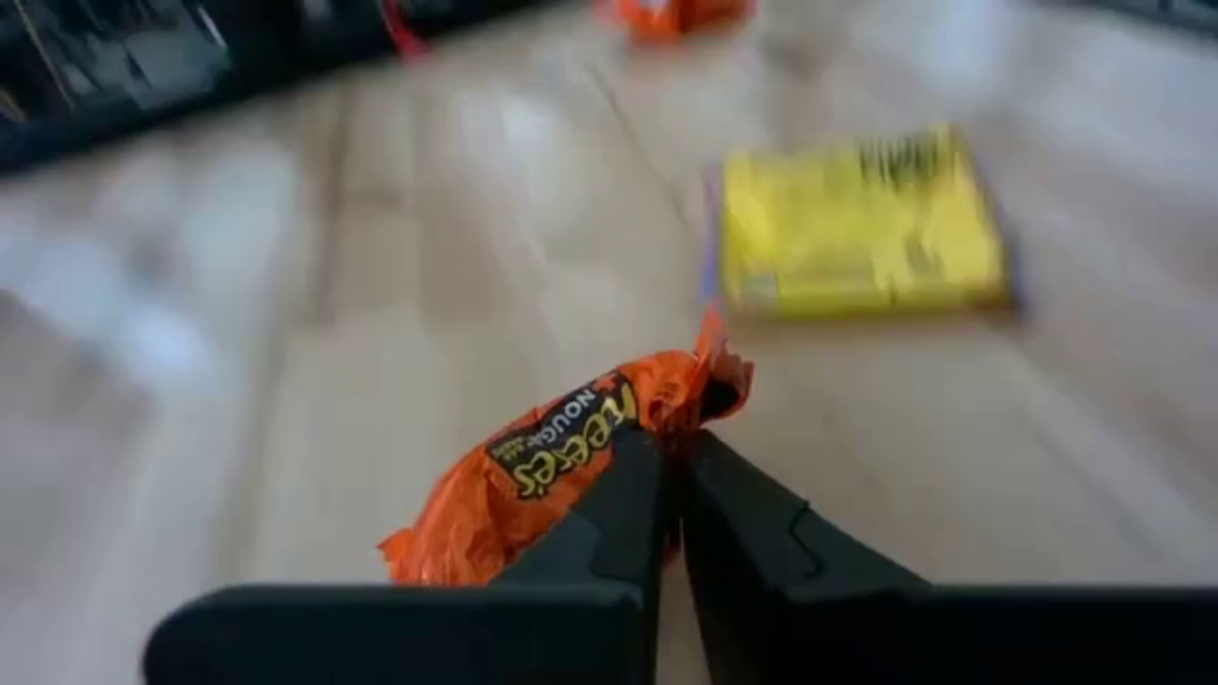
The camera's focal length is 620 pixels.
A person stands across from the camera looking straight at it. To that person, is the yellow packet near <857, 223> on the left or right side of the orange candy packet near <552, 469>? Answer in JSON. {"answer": "left"}
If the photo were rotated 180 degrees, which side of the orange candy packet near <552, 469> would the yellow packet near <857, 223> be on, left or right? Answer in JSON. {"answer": "left"}
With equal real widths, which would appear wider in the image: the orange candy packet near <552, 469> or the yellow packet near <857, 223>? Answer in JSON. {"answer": "the orange candy packet"}
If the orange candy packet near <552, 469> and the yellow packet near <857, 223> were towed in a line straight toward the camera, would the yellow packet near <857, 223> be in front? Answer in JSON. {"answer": "no"}
